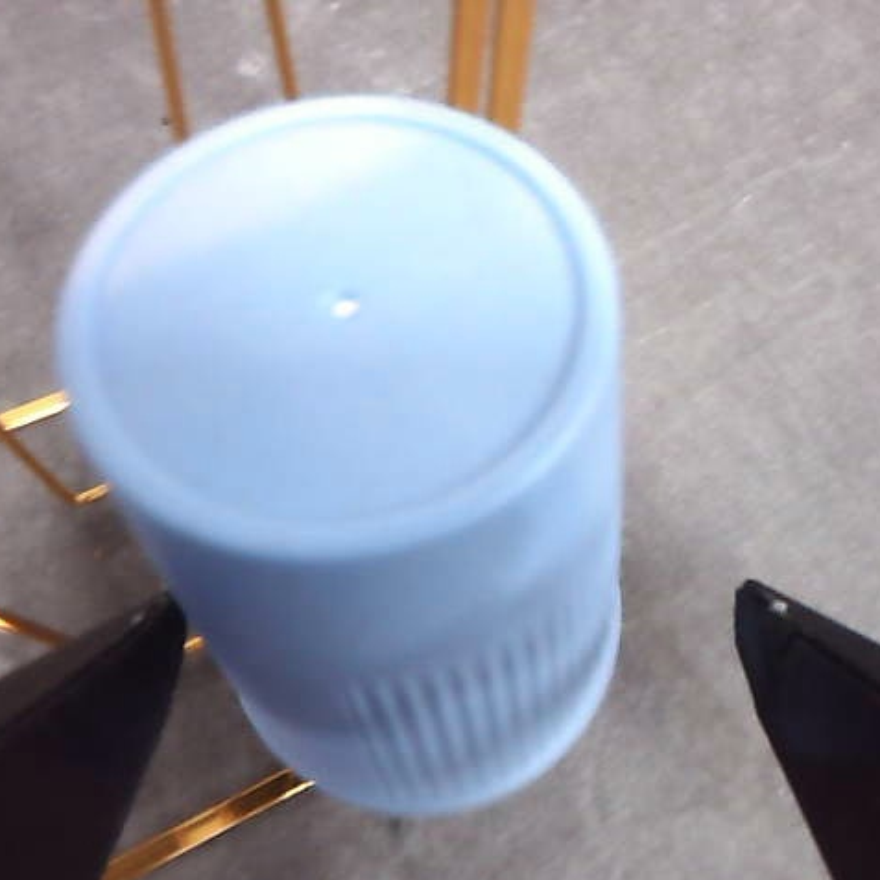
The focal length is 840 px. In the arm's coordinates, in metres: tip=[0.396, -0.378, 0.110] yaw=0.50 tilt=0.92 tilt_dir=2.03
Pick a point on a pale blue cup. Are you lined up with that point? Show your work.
Pale blue cup: pixel (340, 323)
Going straight down, the gripper lands at: (461, 613)
Offset right in the image ≈ -0.015 m
Offset up in the image ≈ 0.008 m
Image right, in the arm's axes = (cos(yaw), sin(yaw)) = (cos(0.50), sin(0.50)) = (0.878, 0.479)
Image up, in the arm's axes = (-sin(yaw), cos(yaw)) = (-0.479, 0.878)
Move = offset right * image right + offset up * image up = -0.015 * (0.878, 0.479) + 0.008 * (-0.479, 0.878) = (-0.017, 0.000) m
Goal = tip + move = (0.396, -0.378) + (-0.017, 0.000) = (0.379, -0.378) m
Distance to move = sqrt((-0.017)^2 + 0.000^2) = 0.017 m
Lined up (within 0.02 m)? 0.017 < 0.02, so yes
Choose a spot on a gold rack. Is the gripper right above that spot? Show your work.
Gold rack: pixel (237, 810)
Going straight down, the gripper lands at: (461, 613)
Offset right in the image ≈ -0.048 m
Offset up in the image ≈ -0.016 m
Image right, in the arm's axes = (cos(yaw), sin(yaw)) = (cos(0.50), sin(0.50)) = (0.878, 0.479)
Image up, in the arm's axes = (-sin(yaw), cos(yaw)) = (-0.479, 0.878)
Move = offset right * image right + offset up * image up = -0.048 * (0.878, 0.479) + (-0.016) * (-0.479, 0.878) = (-0.034, -0.037) m
Goal = tip + move = (0.396, -0.378) + (-0.034, -0.037) = (0.362, -0.415) m
Distance to move = sqrt((-0.034)^2 + (-0.037)^2) = 0.050 m
Lined up (within 0.02 m)? 0.050 >= 0.02, so no
